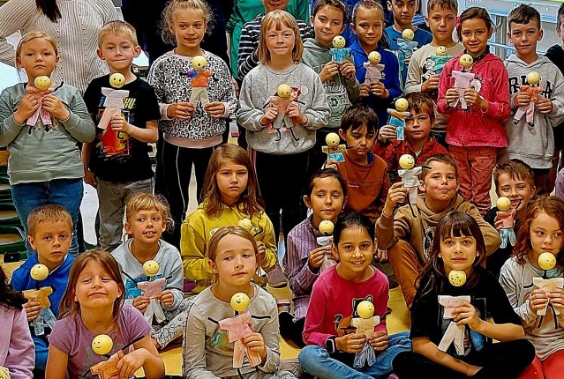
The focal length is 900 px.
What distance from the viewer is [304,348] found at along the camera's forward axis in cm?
366

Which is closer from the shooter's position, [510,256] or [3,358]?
[3,358]

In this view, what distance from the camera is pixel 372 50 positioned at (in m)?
4.98

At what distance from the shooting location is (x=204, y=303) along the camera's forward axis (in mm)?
3395

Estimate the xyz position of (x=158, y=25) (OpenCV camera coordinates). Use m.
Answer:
(-0.66, -0.89, 4.88)

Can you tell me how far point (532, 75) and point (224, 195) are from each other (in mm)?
1722

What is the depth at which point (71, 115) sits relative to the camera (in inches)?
166

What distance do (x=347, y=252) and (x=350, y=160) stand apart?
116cm

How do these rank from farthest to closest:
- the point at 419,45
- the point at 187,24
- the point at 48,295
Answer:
1. the point at 419,45
2. the point at 187,24
3. the point at 48,295

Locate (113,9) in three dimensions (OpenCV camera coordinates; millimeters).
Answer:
(-873, -938, 4717)

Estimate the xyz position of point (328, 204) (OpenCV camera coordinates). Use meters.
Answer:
(0.21, 0.07, 4.11)

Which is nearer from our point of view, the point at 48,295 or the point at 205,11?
the point at 48,295

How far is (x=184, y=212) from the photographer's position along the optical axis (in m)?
4.79

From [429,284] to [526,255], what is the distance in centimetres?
47

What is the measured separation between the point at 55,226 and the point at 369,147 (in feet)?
5.41

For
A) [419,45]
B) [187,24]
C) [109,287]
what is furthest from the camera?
[419,45]

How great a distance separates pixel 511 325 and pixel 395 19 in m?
2.58

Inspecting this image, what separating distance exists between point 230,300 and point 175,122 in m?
1.47

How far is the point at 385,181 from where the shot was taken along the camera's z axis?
469cm

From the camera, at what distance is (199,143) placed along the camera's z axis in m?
4.59

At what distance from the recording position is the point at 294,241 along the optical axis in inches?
168

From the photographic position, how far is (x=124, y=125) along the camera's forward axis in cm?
428

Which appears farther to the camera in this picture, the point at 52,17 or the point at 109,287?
the point at 52,17
